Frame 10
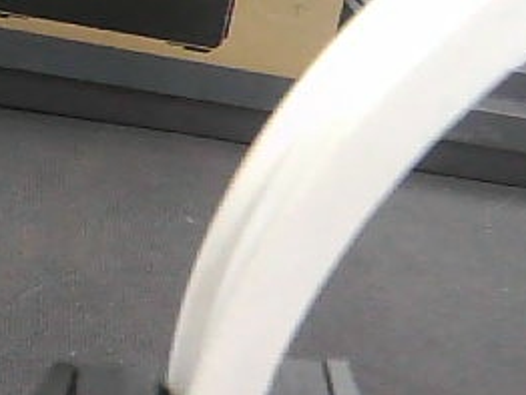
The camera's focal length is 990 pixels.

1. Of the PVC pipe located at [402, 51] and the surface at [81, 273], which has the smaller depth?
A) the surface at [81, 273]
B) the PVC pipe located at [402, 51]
B) the PVC pipe located at [402, 51]
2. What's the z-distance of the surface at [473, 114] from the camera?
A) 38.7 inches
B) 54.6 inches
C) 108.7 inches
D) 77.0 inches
A) 38.7 inches
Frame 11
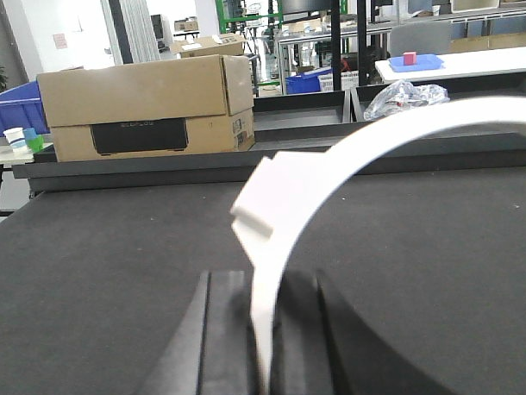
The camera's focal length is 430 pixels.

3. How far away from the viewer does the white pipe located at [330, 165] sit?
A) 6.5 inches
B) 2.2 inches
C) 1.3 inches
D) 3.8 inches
D) 3.8 inches
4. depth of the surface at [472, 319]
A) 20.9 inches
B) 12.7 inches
A) 20.9 inches
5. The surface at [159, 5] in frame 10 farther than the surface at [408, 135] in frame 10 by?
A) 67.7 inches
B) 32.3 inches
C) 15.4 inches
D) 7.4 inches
B) 32.3 inches
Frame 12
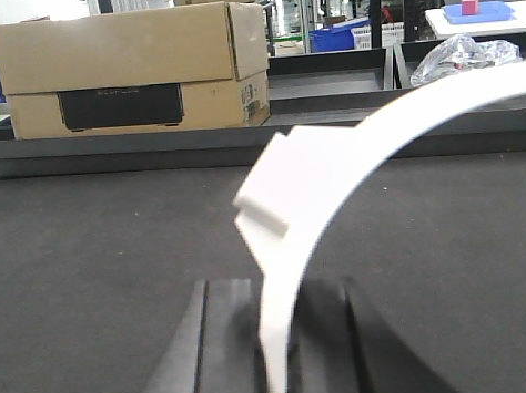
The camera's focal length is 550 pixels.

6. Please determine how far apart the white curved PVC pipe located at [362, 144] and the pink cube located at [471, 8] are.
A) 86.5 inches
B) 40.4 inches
A) 86.5 inches
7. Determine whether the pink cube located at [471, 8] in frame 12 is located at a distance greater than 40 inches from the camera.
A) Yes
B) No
A) Yes
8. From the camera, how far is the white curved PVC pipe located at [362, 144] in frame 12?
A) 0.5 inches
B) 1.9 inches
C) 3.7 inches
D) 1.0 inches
C) 3.7 inches
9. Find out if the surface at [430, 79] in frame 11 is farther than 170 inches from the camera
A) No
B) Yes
A) No
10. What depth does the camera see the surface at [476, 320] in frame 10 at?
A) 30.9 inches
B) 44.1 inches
A) 30.9 inches
